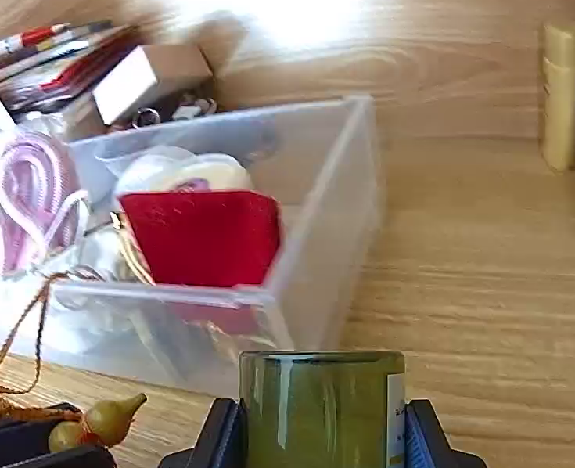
Going straight from the green bottle at x=321, y=456 to pixel x=572, y=379 covers 14.3 centimeters.
Looking through the camera, the green bottle at x=321, y=456 is about 9.3 centimeters away.
Of pixel x=339, y=236 and pixel x=120, y=294, the camera is closer to pixel x=120, y=294.
The distance from the camera to pixel x=264, y=70 is 39.2 centimeters.
Seen from the camera, pixel x=483, y=12 lies further off than pixel x=572, y=379 by about 12.3 centimeters.
The distance from pixel x=412, y=333 to pixel x=483, y=12 is 23.6 centimeters.
Along the camera's viewing axis, pixel x=412, y=333 is 22.1 centimeters out.
